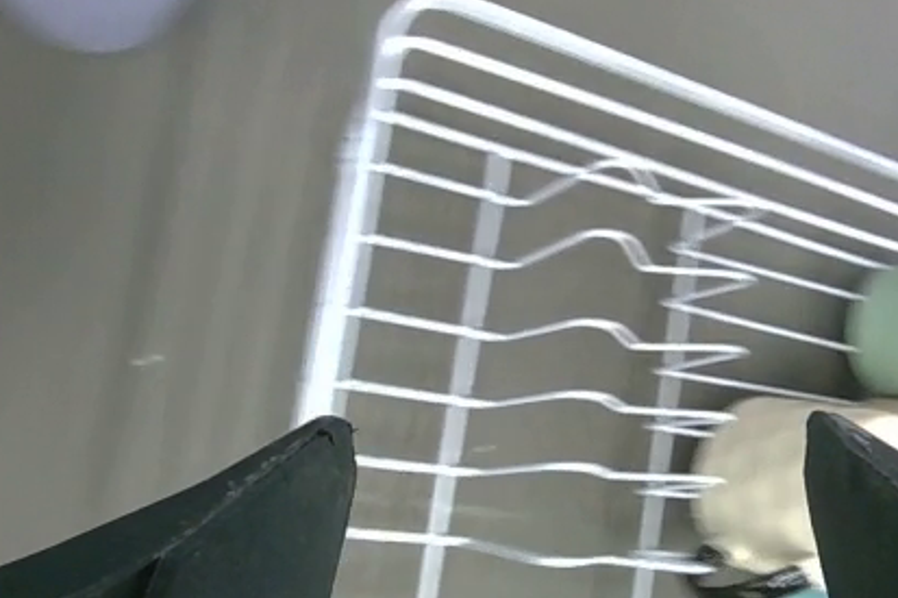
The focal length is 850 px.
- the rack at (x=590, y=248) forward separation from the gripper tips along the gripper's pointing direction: 21.7 cm
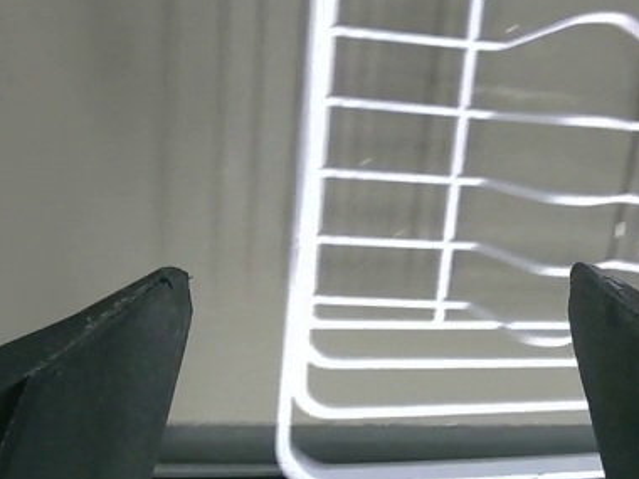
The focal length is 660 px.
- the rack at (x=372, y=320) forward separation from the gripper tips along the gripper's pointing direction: 8.5 cm
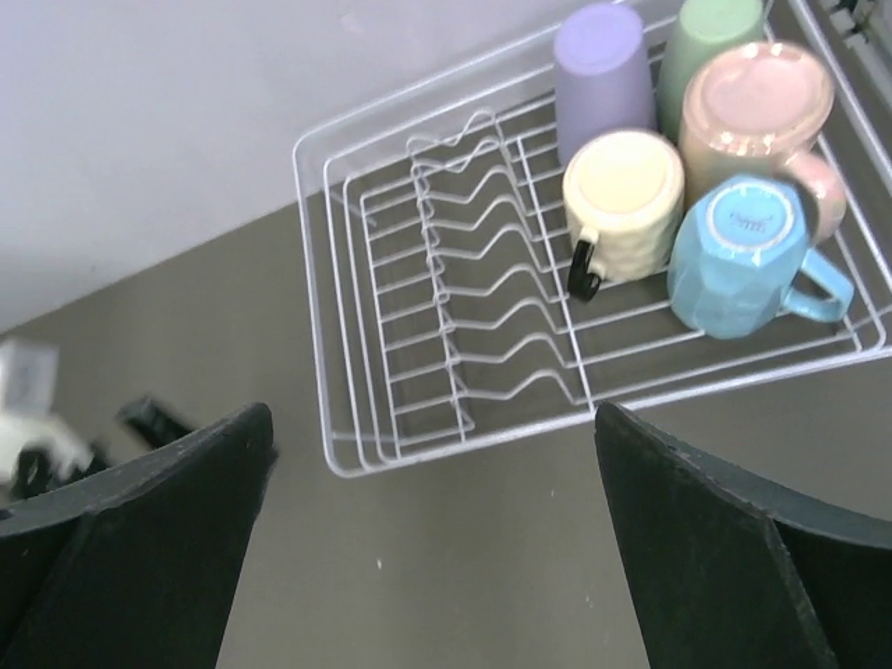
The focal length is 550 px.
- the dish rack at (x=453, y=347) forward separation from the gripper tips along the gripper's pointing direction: 24.2 cm
